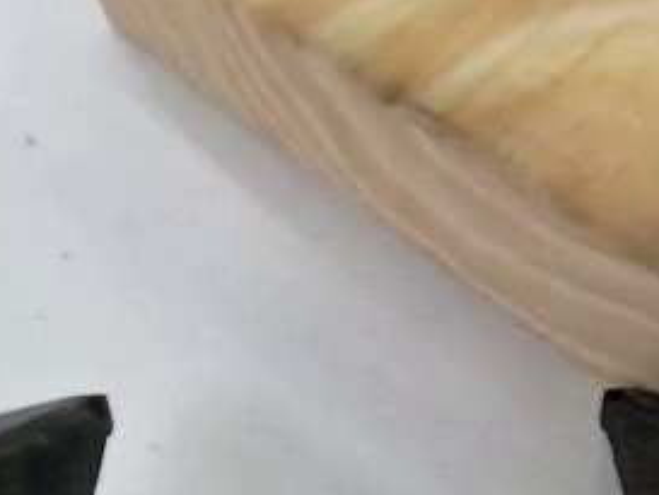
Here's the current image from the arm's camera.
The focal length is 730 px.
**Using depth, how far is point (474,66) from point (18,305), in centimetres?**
8.7

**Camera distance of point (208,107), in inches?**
6.4

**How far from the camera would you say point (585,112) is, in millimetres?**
100

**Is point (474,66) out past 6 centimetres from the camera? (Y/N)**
Y.

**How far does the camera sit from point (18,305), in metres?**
0.131

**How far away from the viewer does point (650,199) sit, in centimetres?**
9.0

